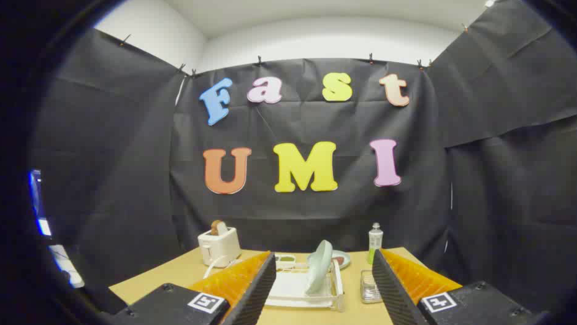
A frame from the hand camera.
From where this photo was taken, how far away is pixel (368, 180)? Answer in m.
1.004 m.
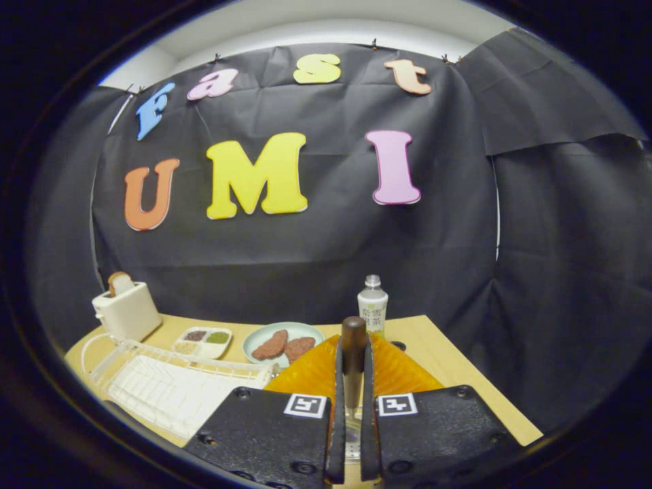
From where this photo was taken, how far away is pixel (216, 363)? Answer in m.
0.365 m.
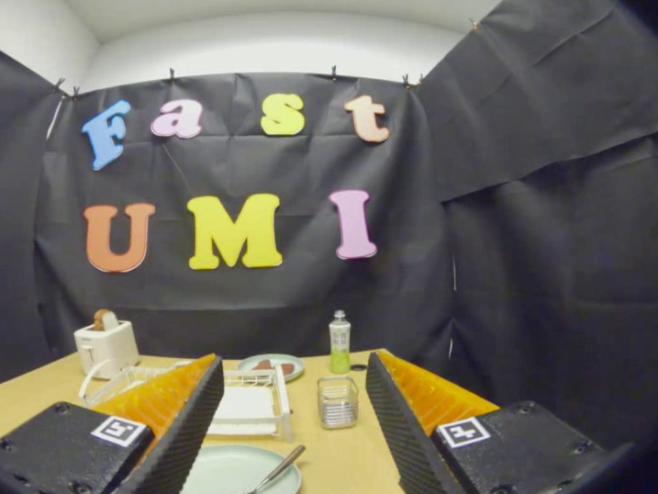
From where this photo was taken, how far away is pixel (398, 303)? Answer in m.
1.120 m.
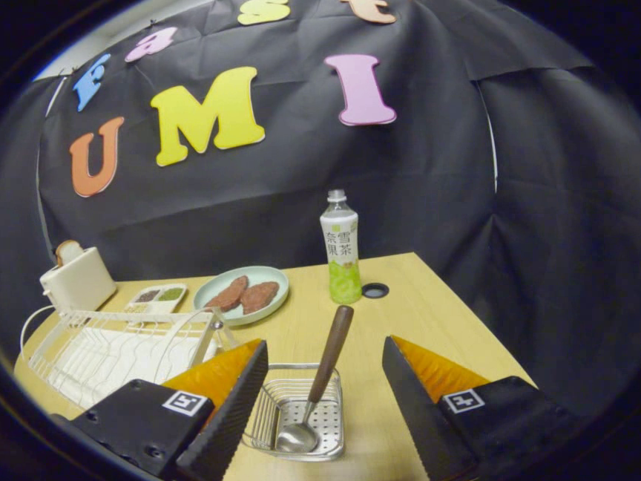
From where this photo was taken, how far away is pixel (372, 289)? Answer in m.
0.410 m.
